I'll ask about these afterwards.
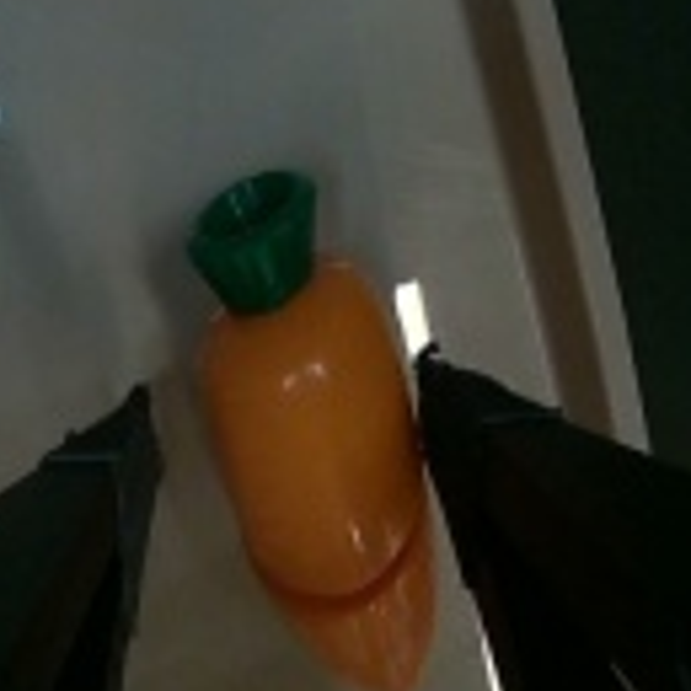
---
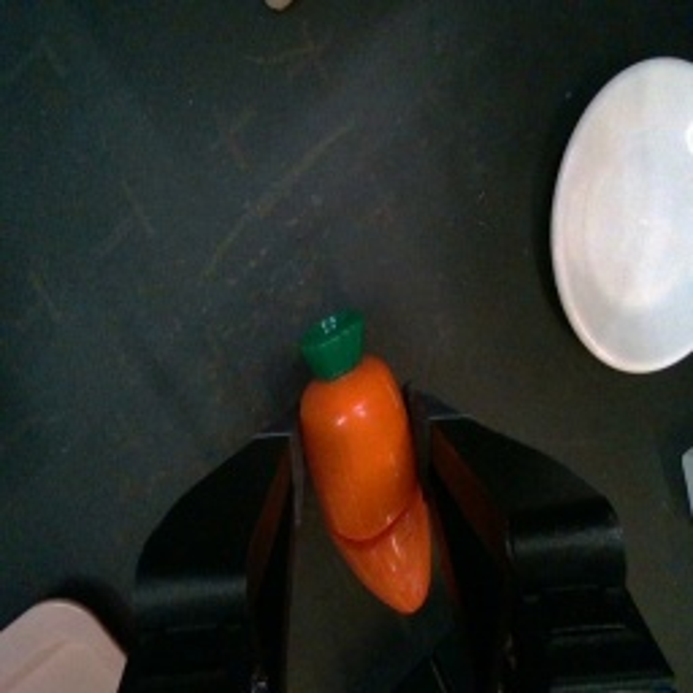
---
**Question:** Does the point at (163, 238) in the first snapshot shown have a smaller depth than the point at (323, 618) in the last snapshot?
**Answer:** yep

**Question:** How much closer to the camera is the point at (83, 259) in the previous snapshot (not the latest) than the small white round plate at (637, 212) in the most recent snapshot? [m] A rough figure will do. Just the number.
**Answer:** 0.04

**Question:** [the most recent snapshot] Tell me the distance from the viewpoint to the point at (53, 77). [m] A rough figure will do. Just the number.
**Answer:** 0.14

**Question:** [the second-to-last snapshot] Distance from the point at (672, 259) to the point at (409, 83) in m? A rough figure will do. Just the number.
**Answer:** 0.06

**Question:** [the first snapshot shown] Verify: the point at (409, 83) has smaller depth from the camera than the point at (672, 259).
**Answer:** yep

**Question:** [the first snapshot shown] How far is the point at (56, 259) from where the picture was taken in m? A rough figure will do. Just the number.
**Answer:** 0.15

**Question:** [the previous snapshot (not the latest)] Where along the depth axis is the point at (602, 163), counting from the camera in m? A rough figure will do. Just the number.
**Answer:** 0.16

